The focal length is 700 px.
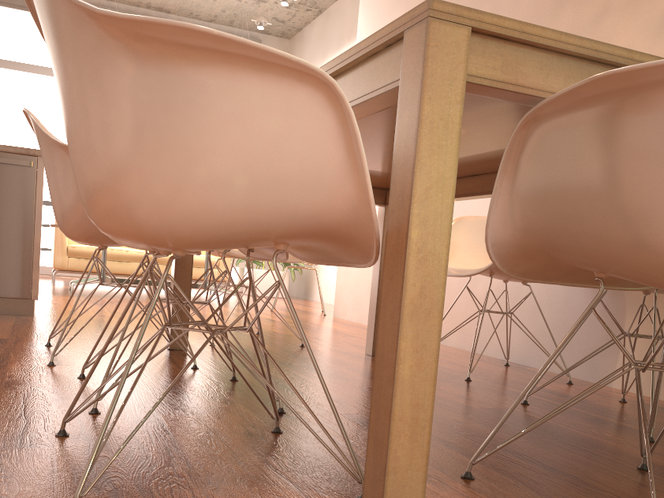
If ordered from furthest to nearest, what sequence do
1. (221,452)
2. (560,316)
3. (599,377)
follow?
(560,316) → (599,377) → (221,452)

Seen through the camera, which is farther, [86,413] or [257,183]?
[86,413]

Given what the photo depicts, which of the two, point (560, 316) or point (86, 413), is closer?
point (86, 413)

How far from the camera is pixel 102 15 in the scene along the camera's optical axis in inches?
39.5

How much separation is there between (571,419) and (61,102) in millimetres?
1677

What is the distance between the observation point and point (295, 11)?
341 inches

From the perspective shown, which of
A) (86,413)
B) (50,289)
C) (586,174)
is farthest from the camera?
(50,289)

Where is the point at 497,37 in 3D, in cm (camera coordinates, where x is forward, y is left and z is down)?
(115, -26, -33)

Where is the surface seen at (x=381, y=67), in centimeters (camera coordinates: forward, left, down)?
(125, -9, -31)

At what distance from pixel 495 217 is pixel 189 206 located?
568mm

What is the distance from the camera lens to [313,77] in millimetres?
1079

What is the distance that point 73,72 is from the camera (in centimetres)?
112

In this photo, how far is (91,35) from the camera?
3.49 ft

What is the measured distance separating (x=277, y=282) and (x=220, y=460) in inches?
15.5

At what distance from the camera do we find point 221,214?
1.11 meters

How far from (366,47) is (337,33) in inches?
281

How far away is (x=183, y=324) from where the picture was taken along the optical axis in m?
1.31

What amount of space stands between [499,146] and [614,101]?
0.96 m

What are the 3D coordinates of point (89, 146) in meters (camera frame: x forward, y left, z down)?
(1.12, 0.38, -0.16)

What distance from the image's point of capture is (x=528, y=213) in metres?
1.28

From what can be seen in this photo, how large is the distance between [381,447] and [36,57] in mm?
8639

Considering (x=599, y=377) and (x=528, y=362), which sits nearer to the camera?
(x=599, y=377)

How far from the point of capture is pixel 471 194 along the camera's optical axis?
2630 mm
